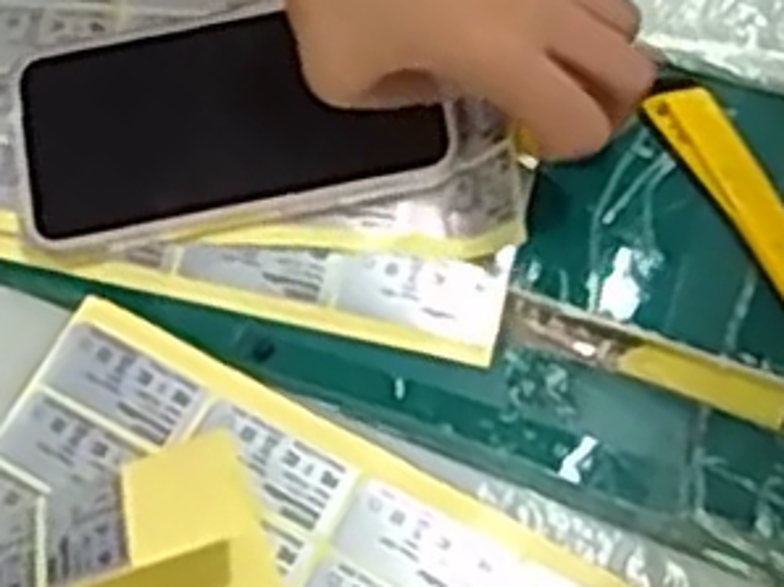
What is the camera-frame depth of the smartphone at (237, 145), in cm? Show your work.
Opposite edges: (18, 187), (454, 106)
Actual size across the line of sight ≈ 15.3 cm
Apparent size = √((454 - 18)² + (187 - 106)²) = 443 px
Focal length ≈ 1610 px
Distance from the camera = focal length × actual size / apparent size = 1610 × 15.3 / 443 = 55.6 cm
